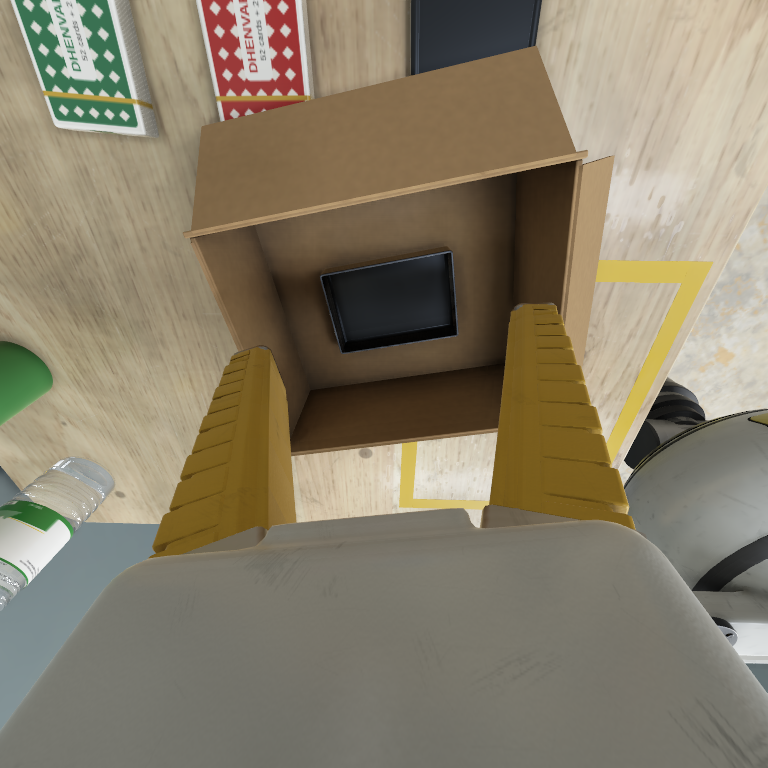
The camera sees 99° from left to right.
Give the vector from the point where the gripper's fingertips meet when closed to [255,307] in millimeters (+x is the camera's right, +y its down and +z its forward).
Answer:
(-90, -34, 52)

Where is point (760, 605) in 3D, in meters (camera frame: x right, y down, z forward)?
(0.380, 0.224, 0.329)

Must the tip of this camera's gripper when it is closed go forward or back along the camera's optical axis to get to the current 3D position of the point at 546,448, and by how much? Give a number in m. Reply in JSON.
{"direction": "back", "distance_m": 0.096}

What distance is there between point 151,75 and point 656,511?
62.5cm

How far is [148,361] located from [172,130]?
7.33 inches

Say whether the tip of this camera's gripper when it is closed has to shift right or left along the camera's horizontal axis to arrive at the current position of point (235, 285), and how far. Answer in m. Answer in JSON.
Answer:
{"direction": "left", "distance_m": 0.093}

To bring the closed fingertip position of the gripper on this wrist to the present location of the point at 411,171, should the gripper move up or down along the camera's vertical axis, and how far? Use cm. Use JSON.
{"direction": "up", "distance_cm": 8.0}

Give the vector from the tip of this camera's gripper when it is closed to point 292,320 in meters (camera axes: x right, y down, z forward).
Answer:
(-0.079, -0.036, 0.105)

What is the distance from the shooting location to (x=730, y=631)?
0.314 m

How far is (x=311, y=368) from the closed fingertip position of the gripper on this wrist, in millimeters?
145

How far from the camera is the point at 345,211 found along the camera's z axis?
230 mm

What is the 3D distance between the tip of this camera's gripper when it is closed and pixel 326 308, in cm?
11.9

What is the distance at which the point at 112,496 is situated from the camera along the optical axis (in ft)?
1.303

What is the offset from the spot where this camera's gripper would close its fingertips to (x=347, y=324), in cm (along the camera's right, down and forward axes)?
(-3.3, -3.2, 10.3)

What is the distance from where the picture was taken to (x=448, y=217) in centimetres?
23.0

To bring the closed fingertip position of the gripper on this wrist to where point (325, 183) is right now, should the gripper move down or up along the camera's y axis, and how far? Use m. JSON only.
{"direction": "up", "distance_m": 0.078}

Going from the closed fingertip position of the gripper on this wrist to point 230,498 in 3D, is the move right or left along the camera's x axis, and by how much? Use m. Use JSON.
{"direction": "left", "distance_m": 0.039}

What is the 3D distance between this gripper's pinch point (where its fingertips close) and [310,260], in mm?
125

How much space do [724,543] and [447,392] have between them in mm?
364

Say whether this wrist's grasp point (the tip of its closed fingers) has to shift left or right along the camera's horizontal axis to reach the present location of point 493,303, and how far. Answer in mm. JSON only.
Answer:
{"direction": "right", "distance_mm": 85}
